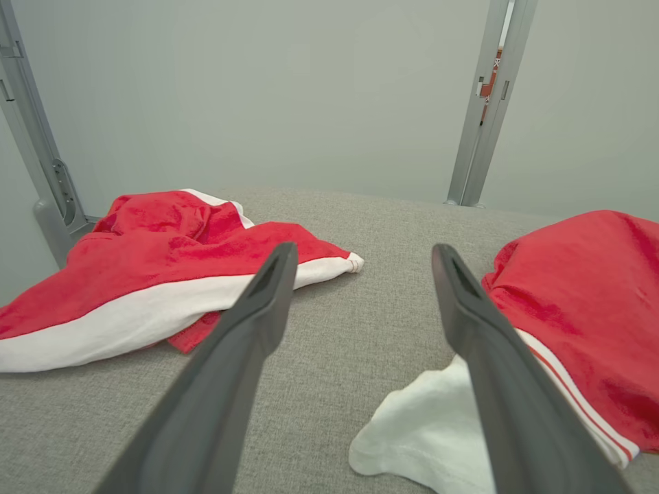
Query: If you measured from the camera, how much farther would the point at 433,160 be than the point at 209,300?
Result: 472 millimetres.
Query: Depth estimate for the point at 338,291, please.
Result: 282 millimetres.
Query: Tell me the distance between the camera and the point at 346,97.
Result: 669 millimetres.
